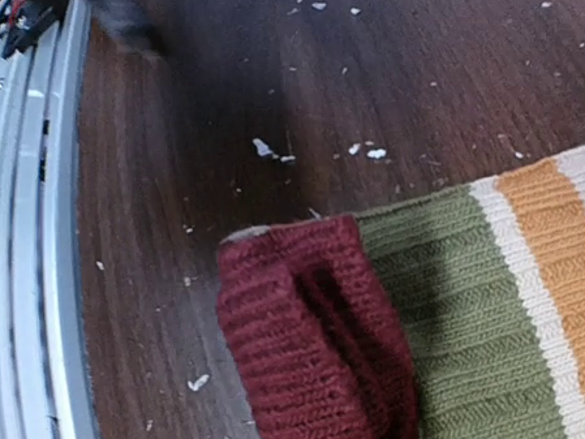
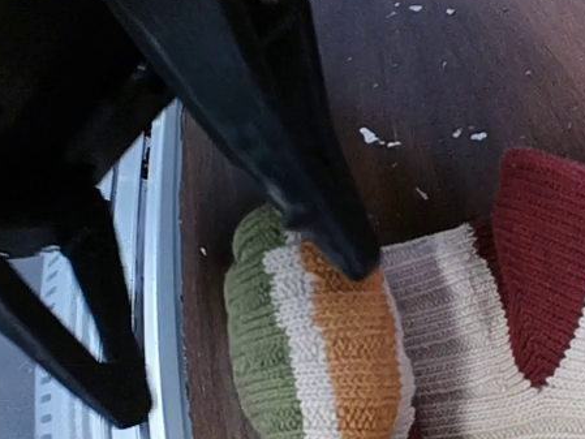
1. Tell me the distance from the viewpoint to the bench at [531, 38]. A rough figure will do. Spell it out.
twelve centimetres
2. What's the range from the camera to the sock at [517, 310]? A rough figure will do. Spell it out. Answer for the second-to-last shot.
nine centimetres
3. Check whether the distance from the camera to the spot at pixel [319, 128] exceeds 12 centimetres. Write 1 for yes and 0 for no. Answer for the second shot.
0
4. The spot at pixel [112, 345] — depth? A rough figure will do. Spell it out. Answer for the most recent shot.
ten centimetres
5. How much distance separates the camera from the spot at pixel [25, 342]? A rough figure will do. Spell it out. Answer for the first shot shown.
seventeen centimetres
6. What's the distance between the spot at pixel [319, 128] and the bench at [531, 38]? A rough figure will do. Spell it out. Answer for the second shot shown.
nine centimetres
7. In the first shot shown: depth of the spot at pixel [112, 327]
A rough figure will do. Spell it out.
fifteen centimetres
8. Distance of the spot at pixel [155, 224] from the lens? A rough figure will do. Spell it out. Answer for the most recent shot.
twenty centimetres
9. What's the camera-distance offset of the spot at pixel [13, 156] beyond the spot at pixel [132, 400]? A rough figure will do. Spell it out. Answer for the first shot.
nine centimetres
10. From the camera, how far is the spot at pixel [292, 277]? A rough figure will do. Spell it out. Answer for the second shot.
eight centimetres
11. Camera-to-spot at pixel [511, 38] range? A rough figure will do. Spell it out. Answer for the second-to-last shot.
eleven centimetres
